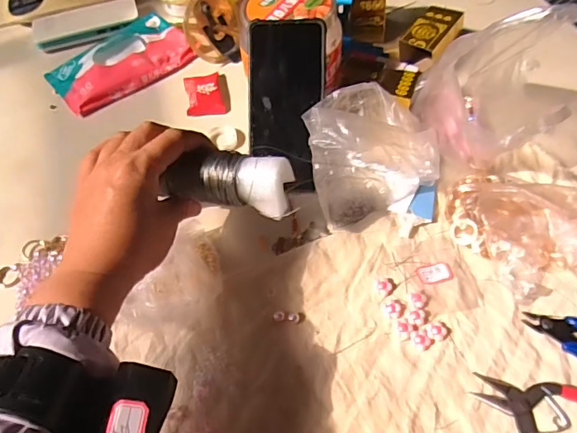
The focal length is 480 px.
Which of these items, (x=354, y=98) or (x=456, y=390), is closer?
(x=456, y=390)

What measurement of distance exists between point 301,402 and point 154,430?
0.122 meters

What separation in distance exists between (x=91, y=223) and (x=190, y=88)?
0.965ft

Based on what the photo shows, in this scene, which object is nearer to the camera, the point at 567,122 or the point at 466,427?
the point at 466,427

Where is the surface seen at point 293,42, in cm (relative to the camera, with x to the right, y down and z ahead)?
(0.5, -16.5, 45.3)

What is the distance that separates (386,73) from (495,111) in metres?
0.119

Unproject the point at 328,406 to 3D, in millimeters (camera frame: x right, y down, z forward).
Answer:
(30, 140, 352)

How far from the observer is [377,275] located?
0.411 meters

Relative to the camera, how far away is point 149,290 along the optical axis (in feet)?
1.334

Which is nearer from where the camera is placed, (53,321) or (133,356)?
(53,321)

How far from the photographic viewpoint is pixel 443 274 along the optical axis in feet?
1.323

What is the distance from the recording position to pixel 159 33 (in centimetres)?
62.8

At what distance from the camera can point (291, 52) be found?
0.455 meters

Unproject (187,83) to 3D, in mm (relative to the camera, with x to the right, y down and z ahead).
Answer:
(-122, -161, 575)

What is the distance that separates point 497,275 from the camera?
0.398 m

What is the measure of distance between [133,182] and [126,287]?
0.070 metres

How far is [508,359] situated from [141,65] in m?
0.508

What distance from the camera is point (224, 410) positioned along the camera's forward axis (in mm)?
354

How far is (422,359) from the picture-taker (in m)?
0.366

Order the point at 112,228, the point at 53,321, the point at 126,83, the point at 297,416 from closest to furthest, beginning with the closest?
the point at 53,321
the point at 112,228
the point at 297,416
the point at 126,83

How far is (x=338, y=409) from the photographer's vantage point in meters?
0.351

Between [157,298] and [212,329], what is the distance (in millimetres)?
55

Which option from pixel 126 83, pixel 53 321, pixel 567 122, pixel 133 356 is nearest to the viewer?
pixel 53 321
